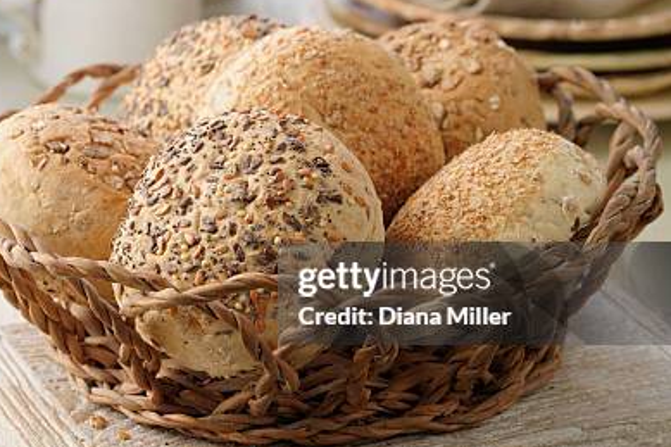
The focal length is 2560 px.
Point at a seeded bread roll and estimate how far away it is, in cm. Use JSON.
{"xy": [237, 220], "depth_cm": 85.3}
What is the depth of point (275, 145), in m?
0.866
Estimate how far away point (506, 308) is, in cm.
86.7
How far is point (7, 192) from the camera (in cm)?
90.3
